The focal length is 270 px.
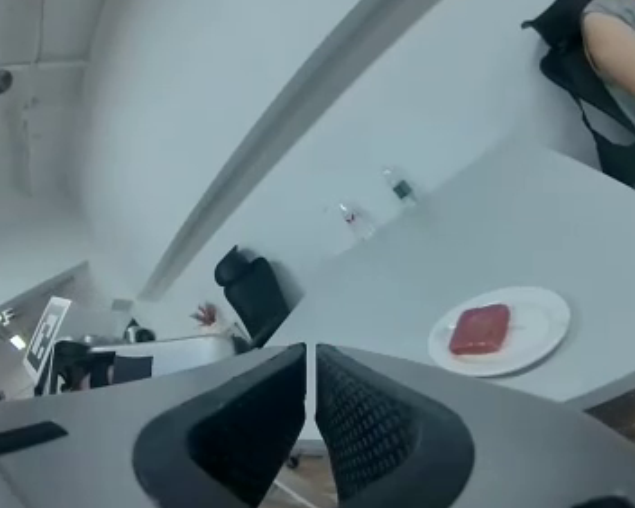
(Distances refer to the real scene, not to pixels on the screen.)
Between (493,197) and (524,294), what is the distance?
1.276 feet

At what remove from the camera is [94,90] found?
145.6cm

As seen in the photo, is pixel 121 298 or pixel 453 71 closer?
pixel 453 71

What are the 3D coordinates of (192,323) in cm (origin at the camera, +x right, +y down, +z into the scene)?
(-113.5, 65.4, 236.8)

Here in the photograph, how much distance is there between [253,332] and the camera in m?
1.728

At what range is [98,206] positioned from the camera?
6.715 feet

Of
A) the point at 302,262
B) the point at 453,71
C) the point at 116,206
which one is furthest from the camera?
the point at 116,206

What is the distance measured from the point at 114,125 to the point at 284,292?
165.7 centimetres

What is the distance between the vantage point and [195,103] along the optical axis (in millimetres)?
1170

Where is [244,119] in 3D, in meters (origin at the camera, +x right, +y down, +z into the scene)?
(-0.331, -0.599, 1.108)

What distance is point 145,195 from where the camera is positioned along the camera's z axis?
165.7cm

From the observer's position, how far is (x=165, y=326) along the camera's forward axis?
264.7 cm

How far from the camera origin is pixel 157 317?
2627mm

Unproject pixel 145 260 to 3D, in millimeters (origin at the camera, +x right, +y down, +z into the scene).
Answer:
(-1398, 82, 2018)

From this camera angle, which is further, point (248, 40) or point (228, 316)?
point (228, 316)

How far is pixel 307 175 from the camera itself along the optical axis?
1.264m

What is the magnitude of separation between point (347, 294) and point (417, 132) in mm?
703

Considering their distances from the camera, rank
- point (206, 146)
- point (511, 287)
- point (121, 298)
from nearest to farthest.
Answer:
point (511, 287), point (206, 146), point (121, 298)

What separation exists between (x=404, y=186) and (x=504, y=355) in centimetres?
94.9

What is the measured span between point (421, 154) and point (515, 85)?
45.3 centimetres

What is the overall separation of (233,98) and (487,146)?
1.105 meters

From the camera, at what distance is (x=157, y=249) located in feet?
6.091

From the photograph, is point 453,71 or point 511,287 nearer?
point 511,287
